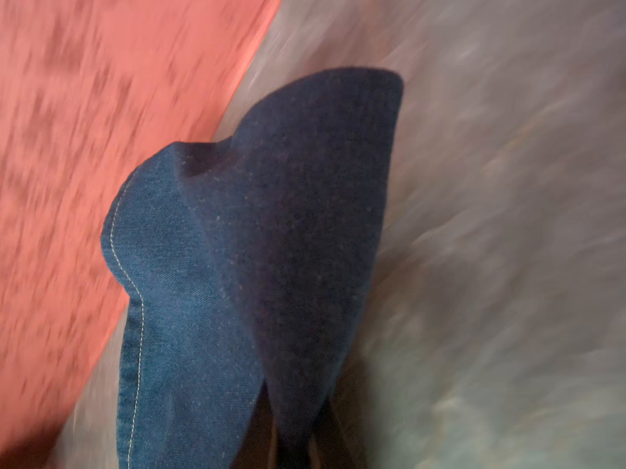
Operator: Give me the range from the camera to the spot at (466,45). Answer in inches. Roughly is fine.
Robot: 5 in from the camera.
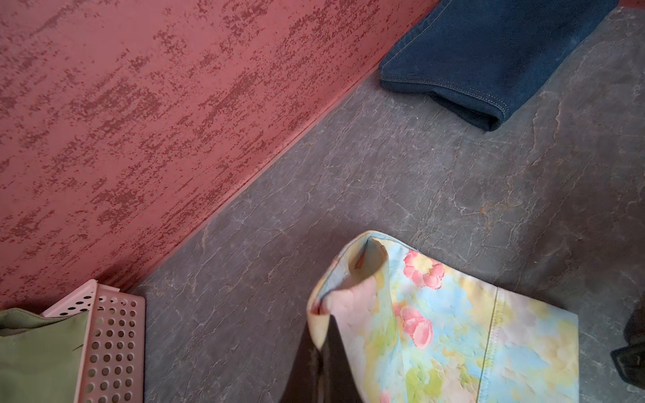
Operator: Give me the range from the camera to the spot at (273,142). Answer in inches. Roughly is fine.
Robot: 17 in from the camera.
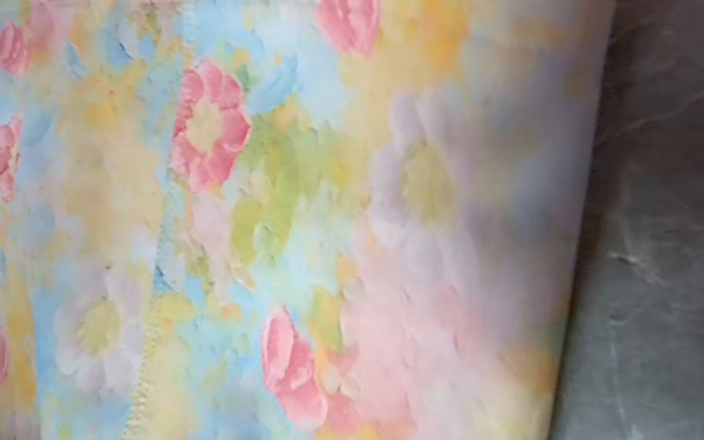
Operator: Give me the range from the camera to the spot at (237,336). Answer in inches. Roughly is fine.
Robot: 8 in from the camera.
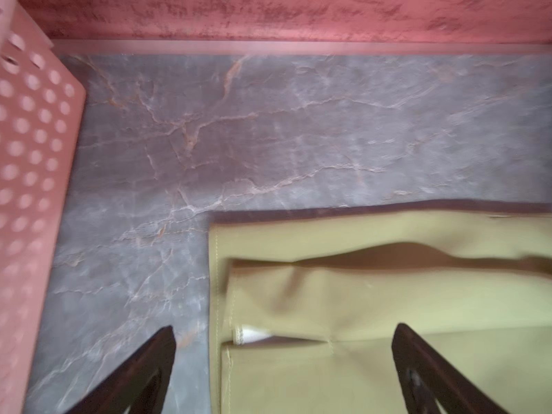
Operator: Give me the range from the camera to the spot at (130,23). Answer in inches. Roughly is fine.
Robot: 9 in from the camera.
